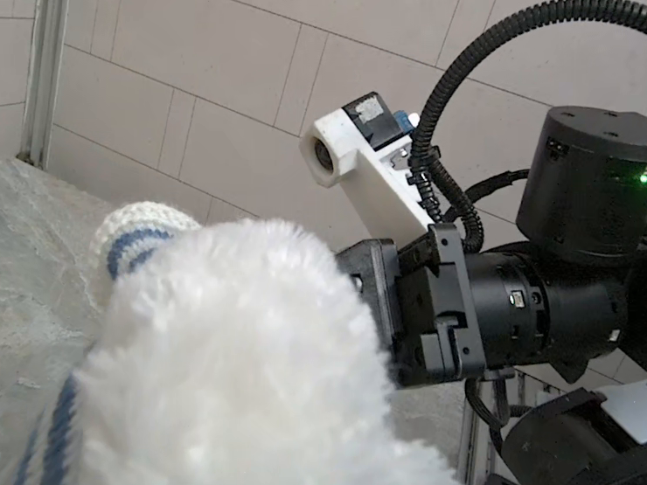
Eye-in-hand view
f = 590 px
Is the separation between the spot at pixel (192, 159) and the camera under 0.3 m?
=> no
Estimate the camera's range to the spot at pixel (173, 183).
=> 0.848 m
